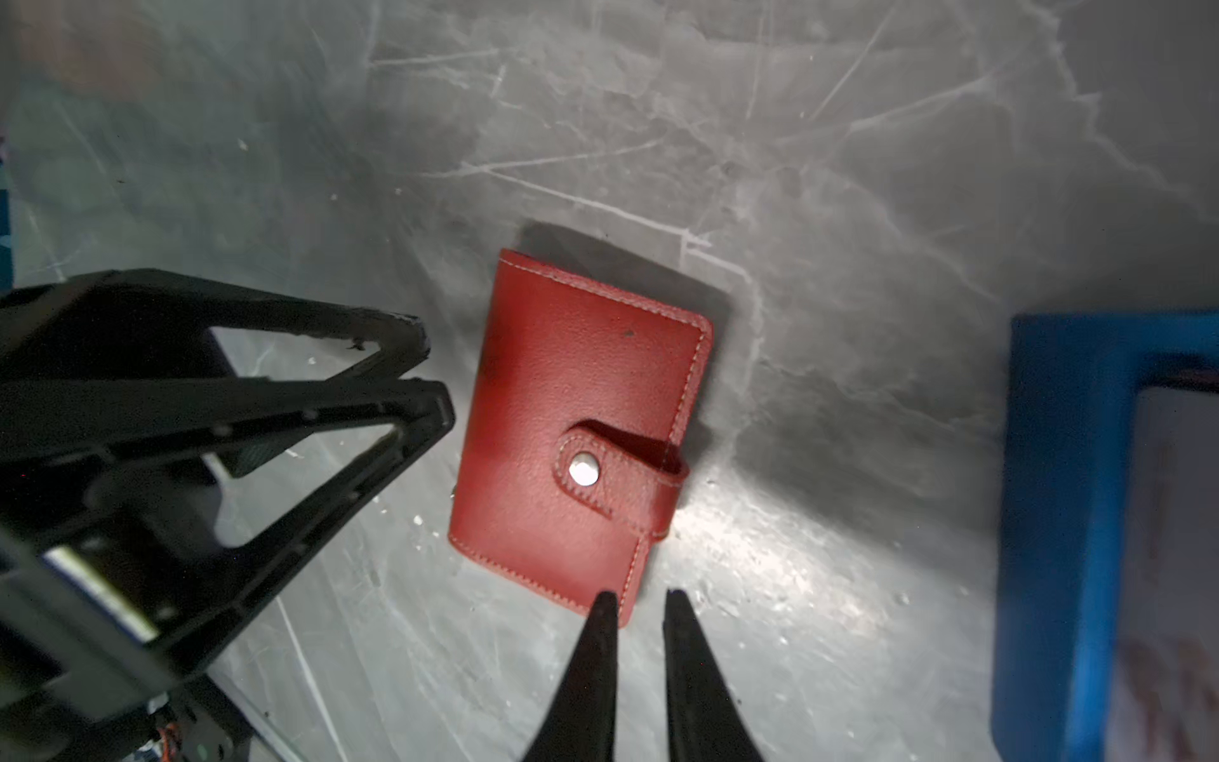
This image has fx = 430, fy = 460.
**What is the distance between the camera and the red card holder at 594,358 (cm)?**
12.9cm

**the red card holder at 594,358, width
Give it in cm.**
7.3cm

